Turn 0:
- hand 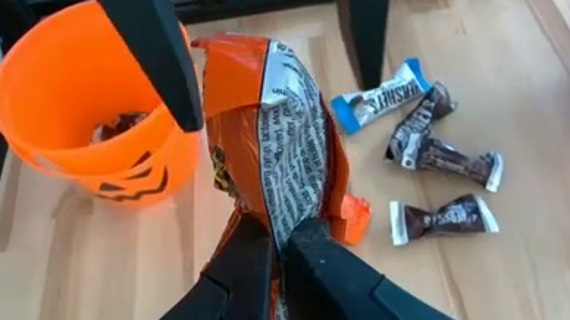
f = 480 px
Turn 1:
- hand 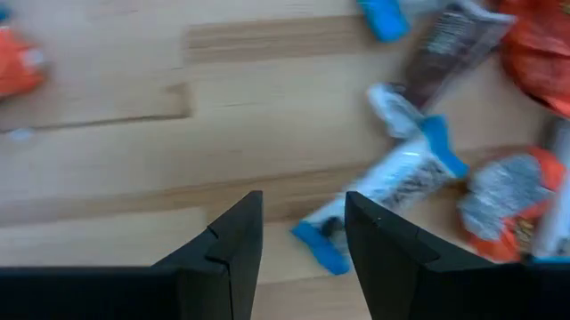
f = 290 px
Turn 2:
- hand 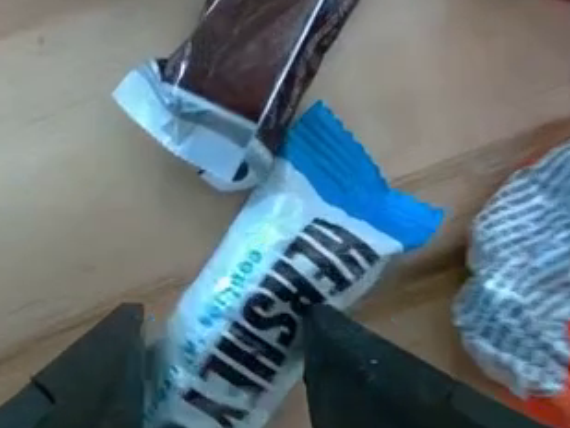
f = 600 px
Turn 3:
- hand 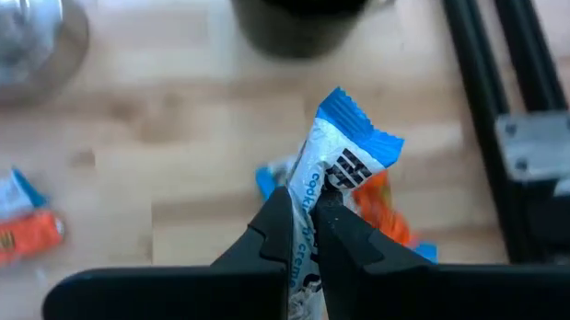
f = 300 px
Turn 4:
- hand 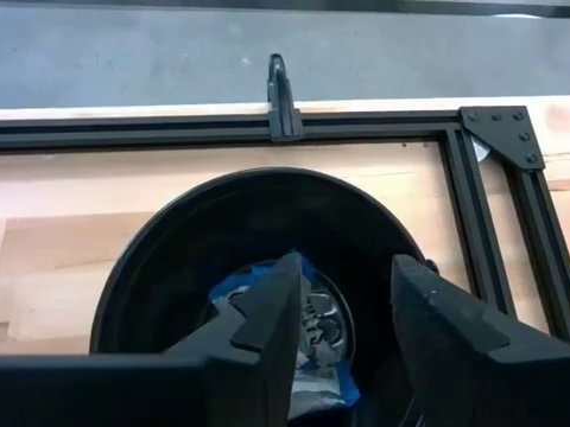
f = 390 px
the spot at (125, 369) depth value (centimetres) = 4
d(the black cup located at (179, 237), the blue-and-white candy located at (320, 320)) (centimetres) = 11
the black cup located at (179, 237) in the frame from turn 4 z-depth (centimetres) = 20
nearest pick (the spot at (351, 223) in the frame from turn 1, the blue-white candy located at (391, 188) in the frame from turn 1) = spot at (351, 223) in the frame from turn 1
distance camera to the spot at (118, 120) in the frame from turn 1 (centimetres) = 14
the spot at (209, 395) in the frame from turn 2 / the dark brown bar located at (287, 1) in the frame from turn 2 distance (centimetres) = 7
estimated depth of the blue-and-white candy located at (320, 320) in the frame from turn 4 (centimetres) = 25
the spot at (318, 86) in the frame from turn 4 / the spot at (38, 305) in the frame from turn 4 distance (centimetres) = 123
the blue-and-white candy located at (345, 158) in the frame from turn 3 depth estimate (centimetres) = 10
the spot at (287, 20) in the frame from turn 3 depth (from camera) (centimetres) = 19
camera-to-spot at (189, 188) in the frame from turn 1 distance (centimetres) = 14
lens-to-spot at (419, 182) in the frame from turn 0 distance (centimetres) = 39
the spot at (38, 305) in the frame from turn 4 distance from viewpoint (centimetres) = 28
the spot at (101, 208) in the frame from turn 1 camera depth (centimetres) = 14
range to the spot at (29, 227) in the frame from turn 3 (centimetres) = 21
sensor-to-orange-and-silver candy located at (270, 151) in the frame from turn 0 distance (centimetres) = 9
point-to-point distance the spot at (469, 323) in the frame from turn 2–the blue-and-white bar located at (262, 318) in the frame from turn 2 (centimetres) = 4
